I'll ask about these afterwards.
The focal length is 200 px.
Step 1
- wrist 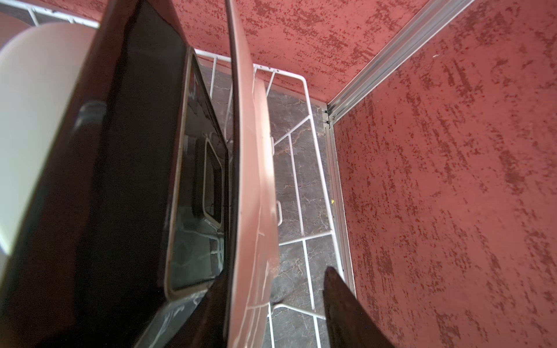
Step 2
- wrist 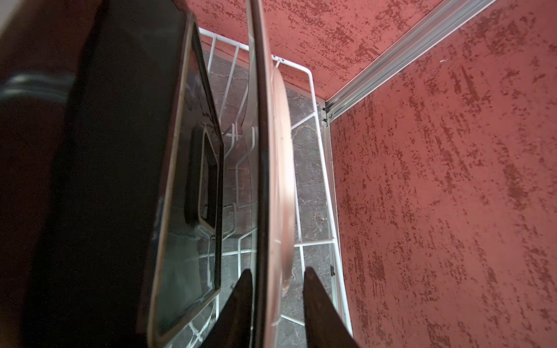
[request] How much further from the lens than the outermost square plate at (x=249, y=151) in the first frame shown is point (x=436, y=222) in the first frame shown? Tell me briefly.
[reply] Around 19.5 centimetres, I think.
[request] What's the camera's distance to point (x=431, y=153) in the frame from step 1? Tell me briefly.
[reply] I'd say 29.7 centimetres.
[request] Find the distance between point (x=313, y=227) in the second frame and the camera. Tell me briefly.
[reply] The camera is 33.2 centimetres from point (x=313, y=227) in the second frame.
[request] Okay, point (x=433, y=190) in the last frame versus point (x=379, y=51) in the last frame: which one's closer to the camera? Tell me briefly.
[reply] Point (x=433, y=190) in the last frame, I think.
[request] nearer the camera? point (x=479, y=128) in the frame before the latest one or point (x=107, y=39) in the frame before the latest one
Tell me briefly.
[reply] That would be point (x=107, y=39) in the frame before the latest one.
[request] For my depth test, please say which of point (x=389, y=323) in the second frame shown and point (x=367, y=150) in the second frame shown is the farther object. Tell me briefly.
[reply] Point (x=367, y=150) in the second frame shown is deeper.
